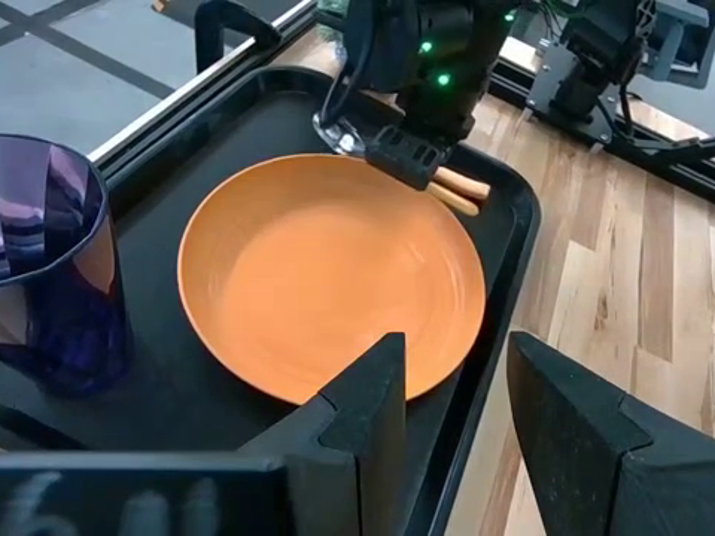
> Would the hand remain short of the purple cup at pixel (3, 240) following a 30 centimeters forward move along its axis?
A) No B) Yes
A) No
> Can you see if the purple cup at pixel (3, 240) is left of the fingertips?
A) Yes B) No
A) Yes
